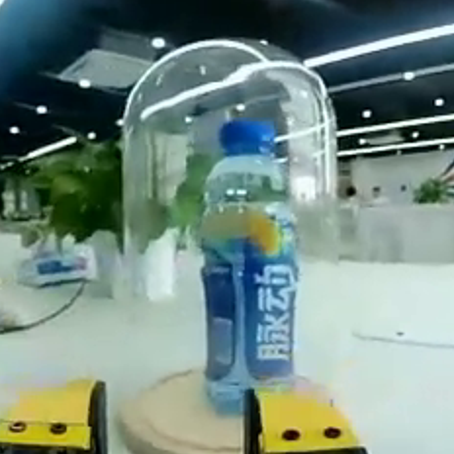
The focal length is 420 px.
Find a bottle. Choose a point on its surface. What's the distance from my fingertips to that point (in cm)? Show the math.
Where the fingertips would meet: at (211, 358), depth ~ 12.8 cm
Bottle: at (249, 224), depth ~ 26.4 cm
Forward = object depth - fingertip depth = 26.4 - 12.8 = 13.6 cm
Right of the fingertips ~ 3.6 cm
Down from the fingertips ~ -3.3 cm
Total distance = sqrt(forward**2 + right**2 + down**2) = sqrt(13.6**2 + 3.6**2 + (-3.3)**2) = 14.5 cm
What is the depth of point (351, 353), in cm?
40.5
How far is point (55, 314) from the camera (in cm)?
62.8
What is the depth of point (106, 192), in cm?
69.5
